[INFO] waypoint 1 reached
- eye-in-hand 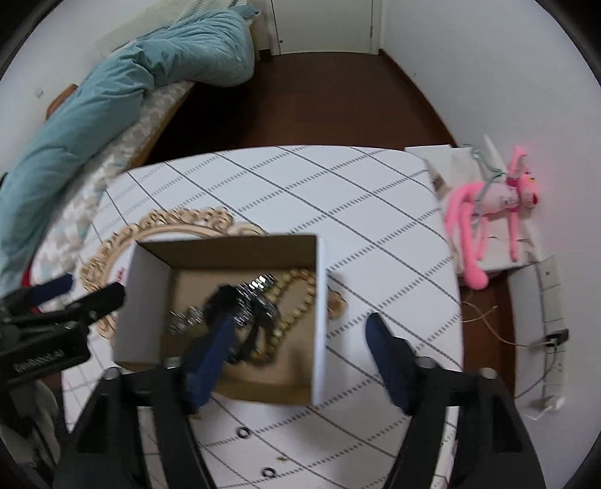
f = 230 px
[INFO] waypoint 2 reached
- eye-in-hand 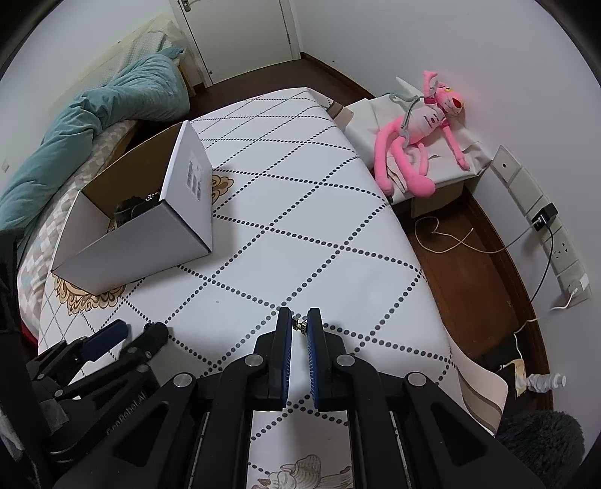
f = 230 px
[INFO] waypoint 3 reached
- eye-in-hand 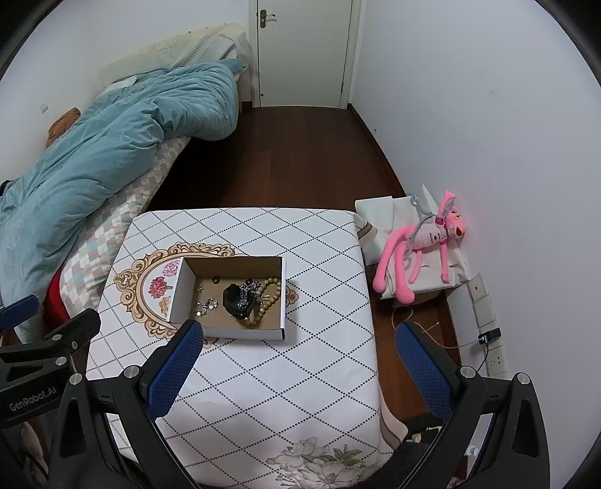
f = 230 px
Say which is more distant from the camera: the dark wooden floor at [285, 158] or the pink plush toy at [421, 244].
the dark wooden floor
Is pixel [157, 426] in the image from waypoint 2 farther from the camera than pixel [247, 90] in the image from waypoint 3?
no
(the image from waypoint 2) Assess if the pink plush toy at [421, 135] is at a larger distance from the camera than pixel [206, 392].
yes
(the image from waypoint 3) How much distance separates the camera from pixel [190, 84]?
92.4 centimetres
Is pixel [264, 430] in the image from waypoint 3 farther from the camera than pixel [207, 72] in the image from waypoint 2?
no
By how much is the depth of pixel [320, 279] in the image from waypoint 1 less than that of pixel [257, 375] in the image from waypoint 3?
17.5 centimetres
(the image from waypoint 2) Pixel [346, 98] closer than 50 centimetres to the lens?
no
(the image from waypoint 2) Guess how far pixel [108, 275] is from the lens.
17.0 centimetres
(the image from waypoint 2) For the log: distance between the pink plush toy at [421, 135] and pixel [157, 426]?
73.6 centimetres
